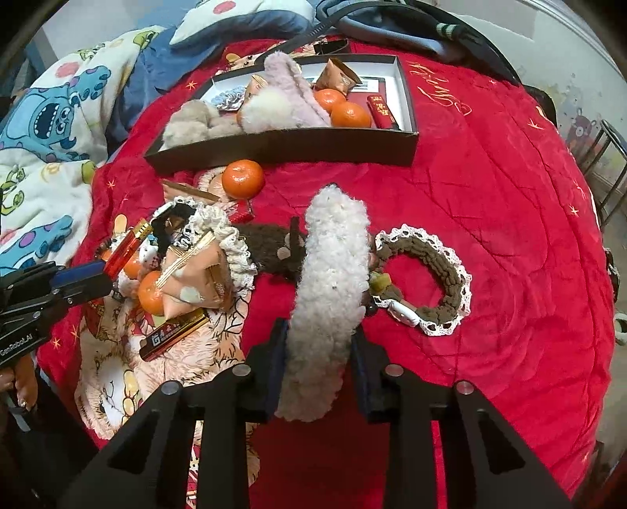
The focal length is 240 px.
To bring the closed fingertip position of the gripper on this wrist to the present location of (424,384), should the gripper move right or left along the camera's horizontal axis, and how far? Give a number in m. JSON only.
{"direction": "right", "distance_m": 0.038}

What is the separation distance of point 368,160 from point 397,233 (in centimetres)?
8.1

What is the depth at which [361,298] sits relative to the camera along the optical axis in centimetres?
11.0

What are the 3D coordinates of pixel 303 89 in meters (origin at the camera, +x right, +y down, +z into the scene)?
(-0.006, -0.155, 0.184)

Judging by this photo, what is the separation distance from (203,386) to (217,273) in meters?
0.078

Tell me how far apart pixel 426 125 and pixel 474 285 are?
171mm

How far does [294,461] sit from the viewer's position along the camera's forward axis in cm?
10.9

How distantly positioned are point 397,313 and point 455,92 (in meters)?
0.311

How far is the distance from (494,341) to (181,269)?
209 mm

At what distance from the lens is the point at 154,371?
153mm

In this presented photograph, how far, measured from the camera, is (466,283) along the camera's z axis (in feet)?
0.418

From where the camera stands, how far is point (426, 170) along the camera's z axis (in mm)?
179

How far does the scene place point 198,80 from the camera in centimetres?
38.8

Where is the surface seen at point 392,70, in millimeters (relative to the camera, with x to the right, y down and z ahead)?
(119, -267, 251)

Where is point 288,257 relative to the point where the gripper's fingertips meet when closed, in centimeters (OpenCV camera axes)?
(-1.4, -3.6, 1.2)

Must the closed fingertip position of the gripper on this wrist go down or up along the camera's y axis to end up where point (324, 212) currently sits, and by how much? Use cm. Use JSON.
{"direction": "up", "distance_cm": 5.9}

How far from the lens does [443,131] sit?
0.639ft

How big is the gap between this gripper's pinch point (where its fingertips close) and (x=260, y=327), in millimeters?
46

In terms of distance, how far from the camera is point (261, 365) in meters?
0.083

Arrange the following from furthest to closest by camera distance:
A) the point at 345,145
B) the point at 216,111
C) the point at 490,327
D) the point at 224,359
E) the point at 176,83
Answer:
the point at 176,83
the point at 216,111
the point at 345,145
the point at 224,359
the point at 490,327

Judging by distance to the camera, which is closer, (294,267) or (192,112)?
(294,267)

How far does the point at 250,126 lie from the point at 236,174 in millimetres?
44

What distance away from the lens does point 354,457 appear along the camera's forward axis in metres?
0.104

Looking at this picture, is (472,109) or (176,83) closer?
(472,109)

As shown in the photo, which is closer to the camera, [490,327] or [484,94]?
[490,327]

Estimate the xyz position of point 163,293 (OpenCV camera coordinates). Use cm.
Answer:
(-10.4, 2.7, 14.6)

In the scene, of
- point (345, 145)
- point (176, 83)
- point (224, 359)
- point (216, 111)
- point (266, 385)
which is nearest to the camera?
point (266, 385)
